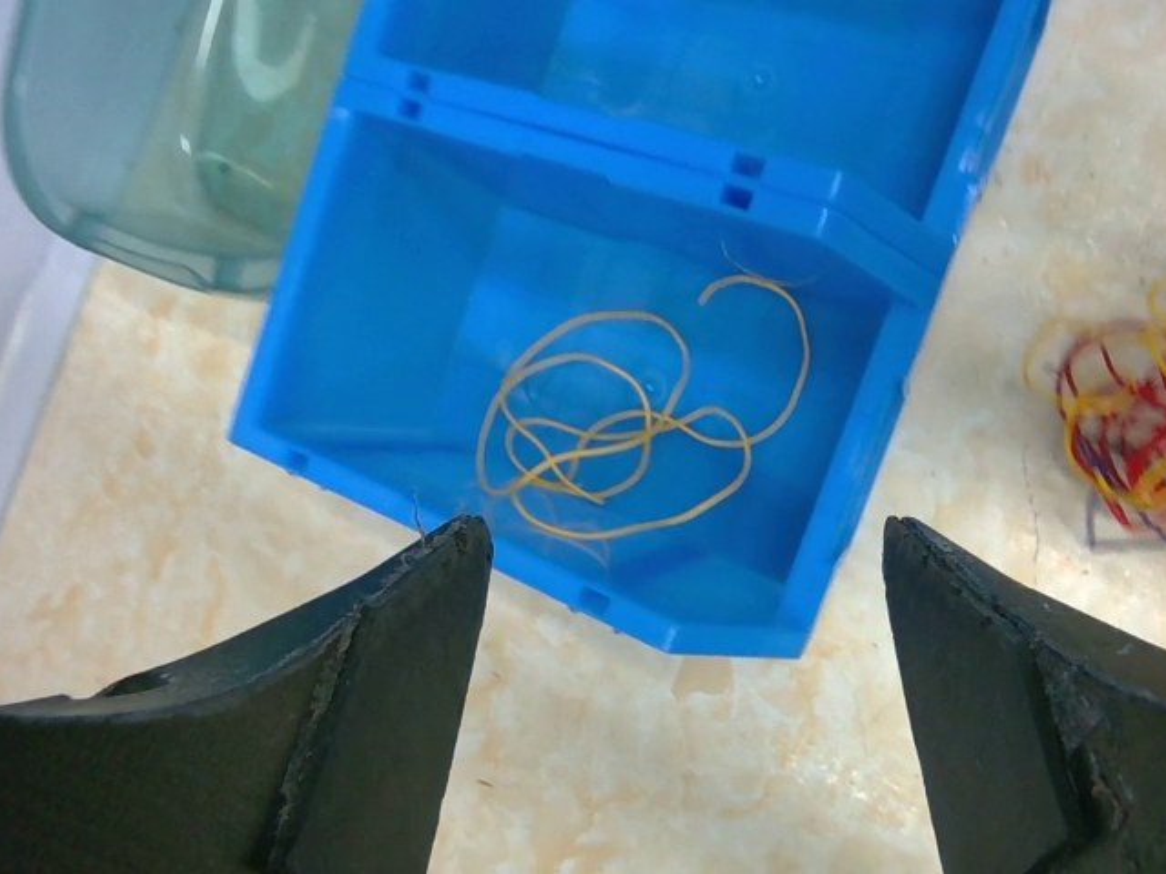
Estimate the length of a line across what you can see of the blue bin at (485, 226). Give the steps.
Physical span ≈ 14.9 cm
Opposite edges: (512, 575), (647, 159)
Span in the image = √((647 − 512)² + (575 − 159)²) = 437 px
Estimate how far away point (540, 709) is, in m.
0.392
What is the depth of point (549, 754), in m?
0.390
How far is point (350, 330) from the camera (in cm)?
34.1
